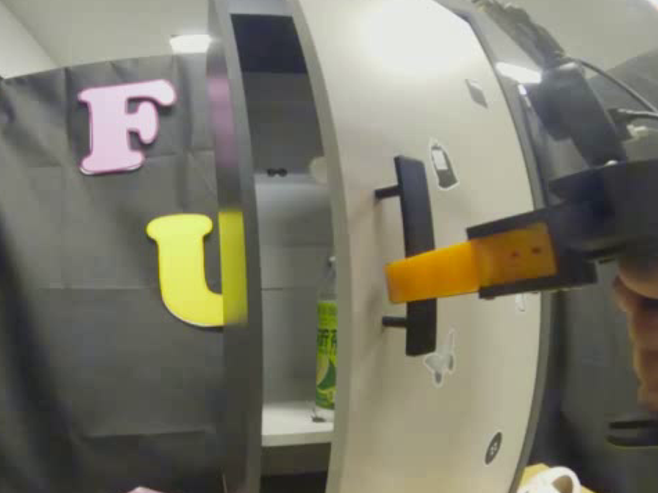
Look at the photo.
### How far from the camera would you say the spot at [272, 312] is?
Approximately 746 millimetres

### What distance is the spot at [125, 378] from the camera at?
Approximately 913 millimetres

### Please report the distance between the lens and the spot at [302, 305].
Approximately 766 millimetres

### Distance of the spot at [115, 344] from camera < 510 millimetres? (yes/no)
No

